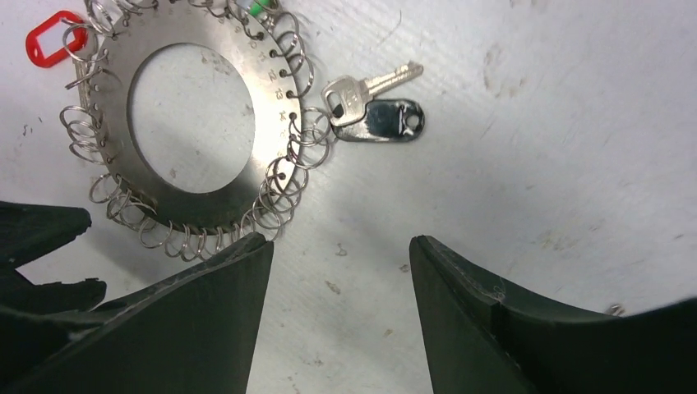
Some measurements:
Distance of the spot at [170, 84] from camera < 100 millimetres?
no
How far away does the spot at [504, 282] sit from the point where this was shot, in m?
I'd estimate 0.091 metres.
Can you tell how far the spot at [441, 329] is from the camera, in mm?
The camera is 105 millimetres from the spot at [441, 329].
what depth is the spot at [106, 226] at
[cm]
Around 24.3 centimetres.
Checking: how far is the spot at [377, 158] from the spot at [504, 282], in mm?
The distance is about 112 millimetres.
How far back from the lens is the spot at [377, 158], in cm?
19.2 centimetres.
